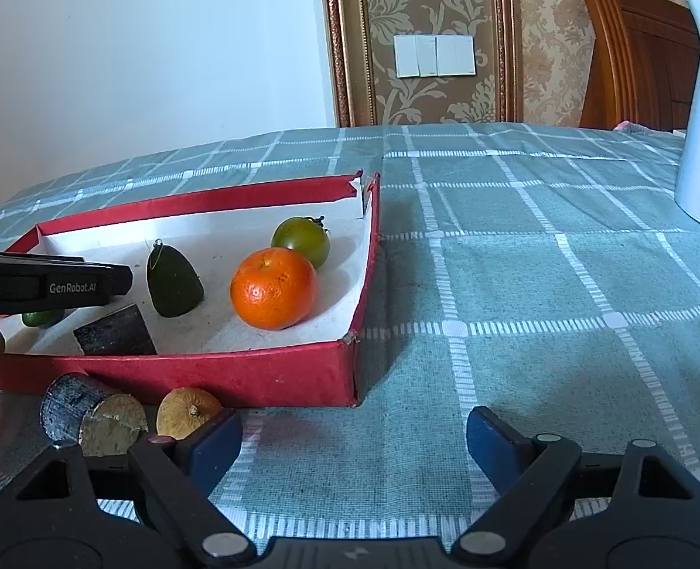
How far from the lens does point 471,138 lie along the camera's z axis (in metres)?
0.52

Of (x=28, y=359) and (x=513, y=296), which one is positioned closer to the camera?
(x=28, y=359)

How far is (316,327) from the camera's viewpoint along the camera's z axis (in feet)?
0.72

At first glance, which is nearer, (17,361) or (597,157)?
(17,361)

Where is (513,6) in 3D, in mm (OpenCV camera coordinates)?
(350, -610, 769)

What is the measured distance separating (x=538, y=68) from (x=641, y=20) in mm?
351

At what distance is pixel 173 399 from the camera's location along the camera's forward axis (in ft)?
0.50

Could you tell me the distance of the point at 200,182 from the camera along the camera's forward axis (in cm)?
47.3

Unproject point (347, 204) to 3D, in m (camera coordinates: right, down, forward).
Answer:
(-0.002, -0.059, 0.319)

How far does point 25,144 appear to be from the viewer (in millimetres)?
757

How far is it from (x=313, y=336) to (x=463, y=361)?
7.3 centimetres

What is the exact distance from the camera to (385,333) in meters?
0.21

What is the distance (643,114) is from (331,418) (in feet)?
3.60

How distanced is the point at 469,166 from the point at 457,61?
0.52 meters

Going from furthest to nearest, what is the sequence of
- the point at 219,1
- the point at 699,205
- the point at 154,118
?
1. the point at 154,118
2. the point at 219,1
3. the point at 699,205

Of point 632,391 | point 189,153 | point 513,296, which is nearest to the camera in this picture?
point 632,391

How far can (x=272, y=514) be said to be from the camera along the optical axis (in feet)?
0.44

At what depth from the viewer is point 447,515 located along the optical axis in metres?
0.13

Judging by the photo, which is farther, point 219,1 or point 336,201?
point 219,1

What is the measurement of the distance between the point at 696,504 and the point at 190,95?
96.2 centimetres

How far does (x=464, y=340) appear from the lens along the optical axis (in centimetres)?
20.4

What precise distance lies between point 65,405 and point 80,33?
91.4cm

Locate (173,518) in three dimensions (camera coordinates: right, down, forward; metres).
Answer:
(-0.029, 0.038, 0.060)
